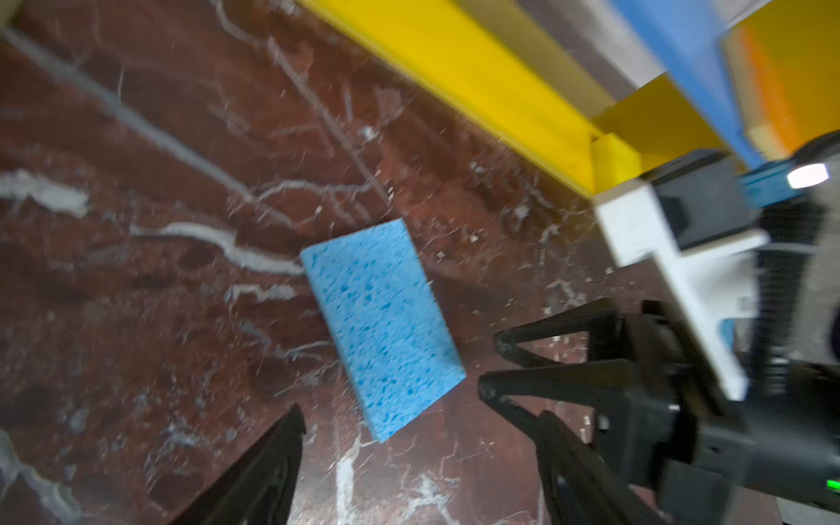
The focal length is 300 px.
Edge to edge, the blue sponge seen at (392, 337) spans 78 mm.
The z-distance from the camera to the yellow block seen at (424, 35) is 284 mm.
